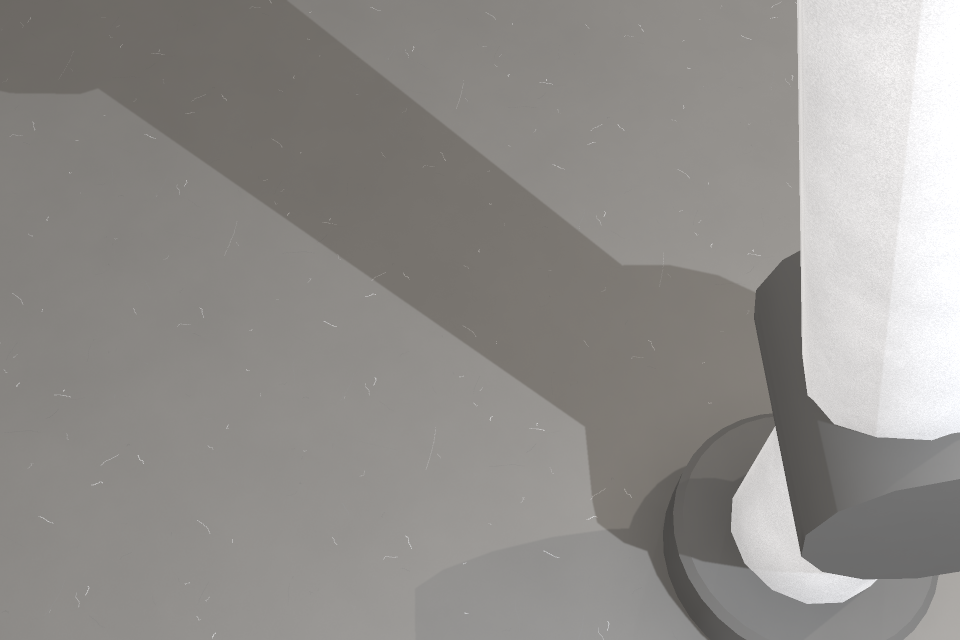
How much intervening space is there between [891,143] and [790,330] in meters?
0.184

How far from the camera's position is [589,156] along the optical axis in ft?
2.398

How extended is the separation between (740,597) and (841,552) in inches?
4.44

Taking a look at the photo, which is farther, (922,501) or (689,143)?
(689,143)

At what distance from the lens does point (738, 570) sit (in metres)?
0.551

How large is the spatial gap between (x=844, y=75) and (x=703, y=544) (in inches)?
13.17

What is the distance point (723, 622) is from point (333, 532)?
197 millimetres

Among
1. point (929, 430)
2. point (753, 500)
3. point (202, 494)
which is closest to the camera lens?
point (929, 430)

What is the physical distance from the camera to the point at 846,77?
26.7 centimetres

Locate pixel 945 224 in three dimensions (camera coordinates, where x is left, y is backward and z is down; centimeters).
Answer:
(-11.8, -29.3, -2.4)

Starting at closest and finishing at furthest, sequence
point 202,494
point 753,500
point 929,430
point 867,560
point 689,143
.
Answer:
point 929,430 < point 867,560 < point 753,500 < point 202,494 < point 689,143

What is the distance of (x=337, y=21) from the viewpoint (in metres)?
0.783

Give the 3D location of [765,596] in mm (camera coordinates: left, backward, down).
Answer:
(-135, -545, 131)

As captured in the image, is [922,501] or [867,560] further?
[867,560]

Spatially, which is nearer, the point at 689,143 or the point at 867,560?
the point at 867,560

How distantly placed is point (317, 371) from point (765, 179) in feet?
1.011

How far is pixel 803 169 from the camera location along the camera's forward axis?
0.330 meters

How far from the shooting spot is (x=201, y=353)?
63.9 centimetres

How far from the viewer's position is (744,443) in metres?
0.588

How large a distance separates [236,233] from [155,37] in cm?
17.4

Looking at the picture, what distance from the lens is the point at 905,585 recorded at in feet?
1.811

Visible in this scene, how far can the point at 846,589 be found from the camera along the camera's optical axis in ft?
1.737

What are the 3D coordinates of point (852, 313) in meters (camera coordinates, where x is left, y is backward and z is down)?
(-0.113, -0.349, -0.002)
